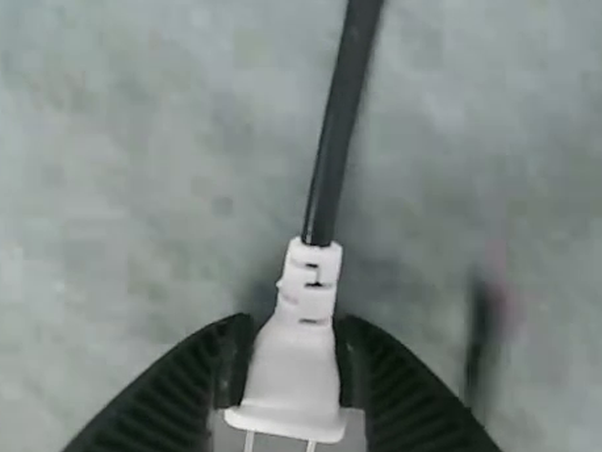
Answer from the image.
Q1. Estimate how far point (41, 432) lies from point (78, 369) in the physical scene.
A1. 0.8 in.

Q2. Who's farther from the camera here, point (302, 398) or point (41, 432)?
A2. Point (41, 432).

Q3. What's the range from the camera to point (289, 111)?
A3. 4.2 in.

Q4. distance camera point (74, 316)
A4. 4.8 in.

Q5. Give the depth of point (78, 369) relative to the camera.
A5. 5.0 in.

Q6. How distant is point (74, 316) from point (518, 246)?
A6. 3.5 in.

